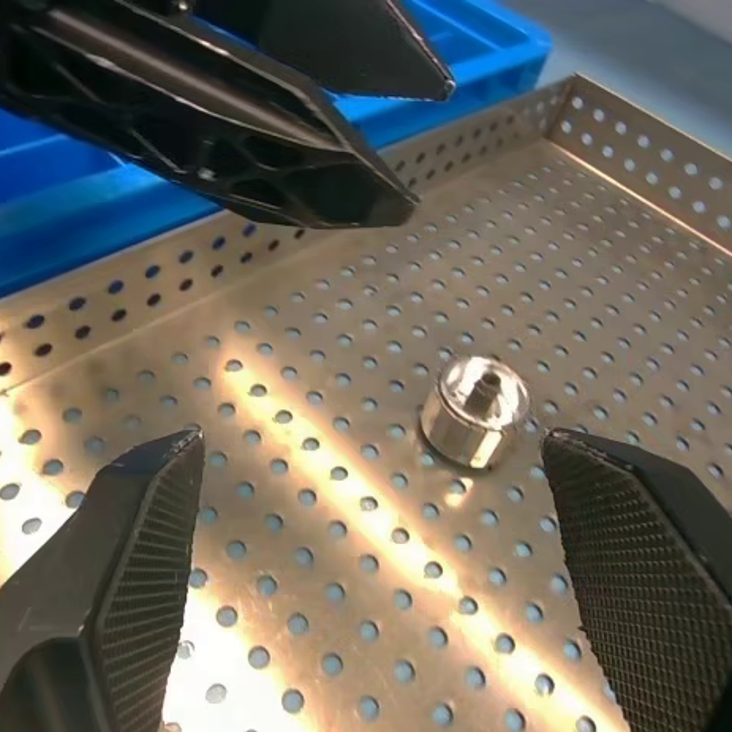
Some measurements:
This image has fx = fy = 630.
Operator: Do you know how wide the roller is in cm?
Robot: 3.4 cm
